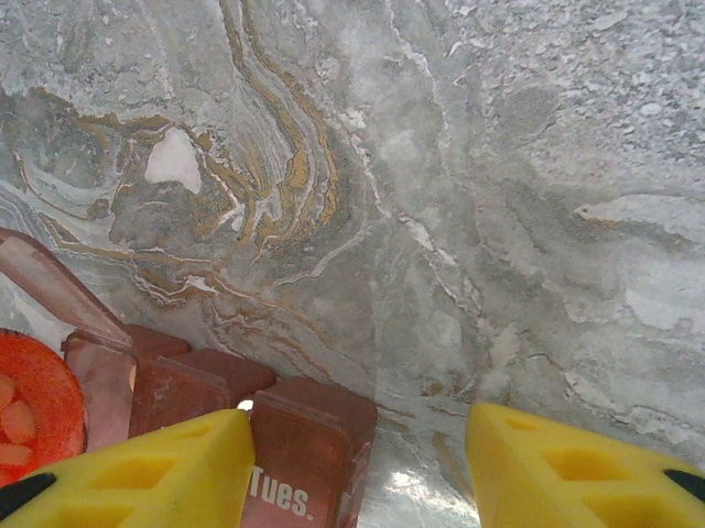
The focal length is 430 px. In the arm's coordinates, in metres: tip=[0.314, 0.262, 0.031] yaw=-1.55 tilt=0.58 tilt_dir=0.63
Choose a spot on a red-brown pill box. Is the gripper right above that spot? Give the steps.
Red-brown pill box: at (304, 451)
Spot straight below the gripper: (359, 427)
Error right in the image ≈ -0.011 m
Error up in the image ≈ -0.006 m
Image right, in the arm's axes = (cos(yaw), sin(yaw)) = (cos(-1.55), sin(-1.55)) = (0.021, -1.000)
Image up, in the arm's axes = (-sin(yaw), cos(yaw)) = (1.000, 0.021)
Move = error right × image right + error up × image up = -0.011 × (0.021, -1.000) + (-0.006) × (1.000, 0.021) = (-0.006, 0.011) m
New position = tip + move = (0.314, 0.262) + (-0.006, 0.011) = (0.308, 0.273) m
Distance to move = √((-0.006)² + 0.011²) = 0.013 m
Lined up (within 0.02 m)? 0.013 < 0.02, so yes
